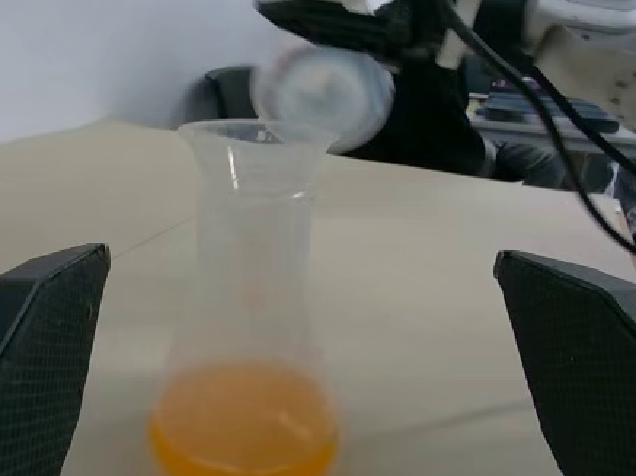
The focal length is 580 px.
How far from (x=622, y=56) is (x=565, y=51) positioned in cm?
2.6

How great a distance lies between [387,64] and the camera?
0.308 m

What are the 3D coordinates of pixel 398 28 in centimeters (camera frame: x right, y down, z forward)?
(3.9, -10.4, 28.6)

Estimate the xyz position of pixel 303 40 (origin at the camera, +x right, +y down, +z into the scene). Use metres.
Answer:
(-0.008, -0.109, 0.313)

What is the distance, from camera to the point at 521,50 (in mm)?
306

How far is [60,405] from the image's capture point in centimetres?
7.4

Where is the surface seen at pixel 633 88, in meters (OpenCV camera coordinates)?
(0.154, -0.074, 0.292)

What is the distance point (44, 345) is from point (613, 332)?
0.070 meters

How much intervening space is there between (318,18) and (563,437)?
0.827 ft

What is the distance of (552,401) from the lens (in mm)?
86

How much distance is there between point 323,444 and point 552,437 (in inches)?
7.29

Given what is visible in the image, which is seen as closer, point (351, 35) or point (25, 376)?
point (25, 376)

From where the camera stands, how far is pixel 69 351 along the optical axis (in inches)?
3.03

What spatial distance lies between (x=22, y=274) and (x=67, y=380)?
1.6cm

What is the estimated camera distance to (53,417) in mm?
71

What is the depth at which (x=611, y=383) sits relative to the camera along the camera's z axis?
73 millimetres

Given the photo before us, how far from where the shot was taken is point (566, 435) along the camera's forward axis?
83 millimetres

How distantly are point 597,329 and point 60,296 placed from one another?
7.0cm

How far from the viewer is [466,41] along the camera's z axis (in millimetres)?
266
